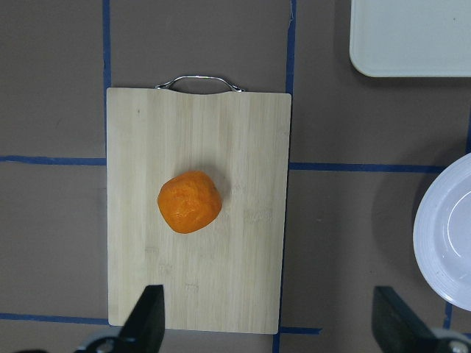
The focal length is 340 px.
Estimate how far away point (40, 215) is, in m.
0.486
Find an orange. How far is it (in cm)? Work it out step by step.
Location: (190, 202)
Opposite edges: (163, 216), (216, 188)
Span in pixels = √((216 − 163)² + (216 − 188)²) = 60 px
True span ≈ 7.2 cm
Depth = focal length × true span ÷ span in pixels = 340 × 7.2 ÷ 60 = 40.8 cm
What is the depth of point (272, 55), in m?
0.443
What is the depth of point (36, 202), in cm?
48.3
